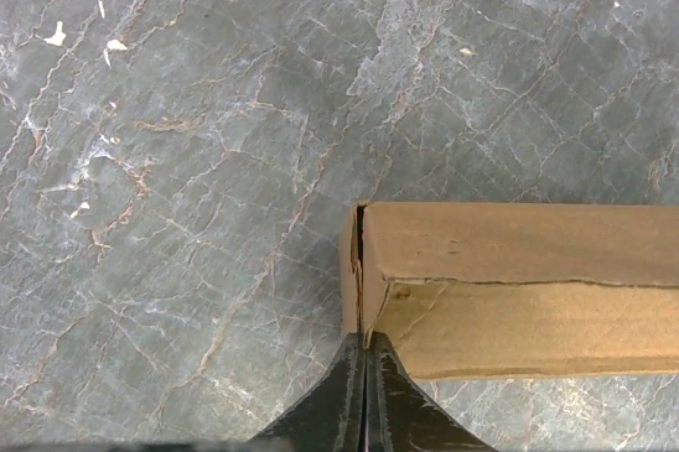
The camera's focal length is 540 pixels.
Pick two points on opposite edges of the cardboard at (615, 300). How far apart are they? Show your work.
Actual span ≈ 5.1 cm
Edge pixels: (615, 206), (615, 373)
Span in the image = 373 - 206 = 167 px
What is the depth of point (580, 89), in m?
0.256
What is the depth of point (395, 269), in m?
0.127
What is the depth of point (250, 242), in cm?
23.8
